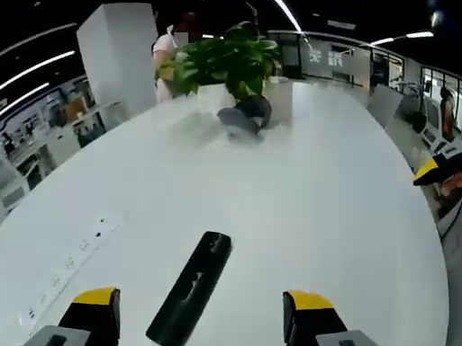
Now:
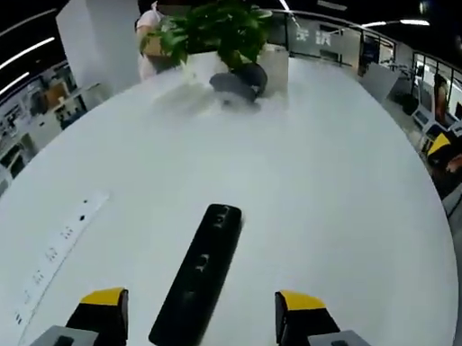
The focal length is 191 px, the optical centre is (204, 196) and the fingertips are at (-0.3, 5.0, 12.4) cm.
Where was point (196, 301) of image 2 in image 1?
[187, 308]
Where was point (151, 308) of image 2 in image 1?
[149, 310]
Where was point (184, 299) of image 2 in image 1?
[178, 305]
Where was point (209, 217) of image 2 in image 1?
[203, 242]
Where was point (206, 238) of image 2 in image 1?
[200, 259]
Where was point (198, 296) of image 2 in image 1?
[189, 304]
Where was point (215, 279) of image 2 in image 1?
[203, 293]
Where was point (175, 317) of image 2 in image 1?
[169, 319]
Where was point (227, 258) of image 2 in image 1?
[215, 277]
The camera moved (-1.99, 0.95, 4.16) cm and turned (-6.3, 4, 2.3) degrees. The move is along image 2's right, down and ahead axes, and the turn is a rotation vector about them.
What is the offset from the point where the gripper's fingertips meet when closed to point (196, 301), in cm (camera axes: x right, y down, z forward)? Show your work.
In image 1: (187, 308)
Lens distortion: too large to triangulate
Estimated depth ≈ 14.1 cm
Right of the camera ≈ -0.6 cm
Down from the camera ≈ 8.7 cm
From the fingertips = (right, down, depth) - fingertips = (-0.6, 8.7, 14.1) - (-0.3, 5.0, 12.4) = (-0.3, 3.7, 1.7) cm
Between the fingers? no
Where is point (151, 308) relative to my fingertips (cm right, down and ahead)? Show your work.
In image 1: (149, 310)
Lens distortion: too large to triangulate
Estimated depth ≈ 15.3 cm
Right of the camera ≈ -5.0 cm
Down from the camera ≈ 10.6 cm
From the fingertips = (right, down, depth) - fingertips = (-5.0, 10.6, 15.3) - (-0.3, 5.0, 12.4) = (-4.7, 5.6, 2.9) cm
Between the fingers? no
